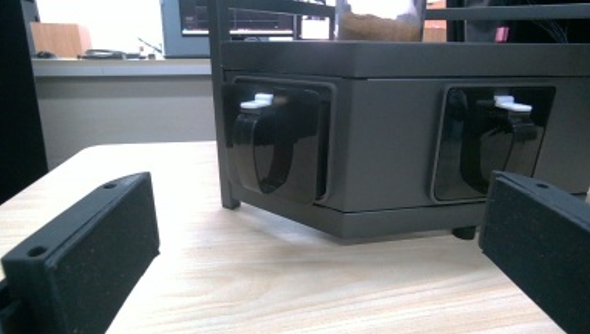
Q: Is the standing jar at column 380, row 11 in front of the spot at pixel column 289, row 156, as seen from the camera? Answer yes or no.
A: no
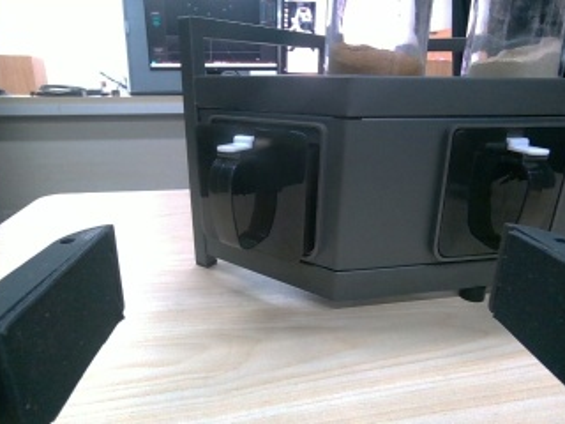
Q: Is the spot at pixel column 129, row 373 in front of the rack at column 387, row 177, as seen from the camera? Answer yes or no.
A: yes
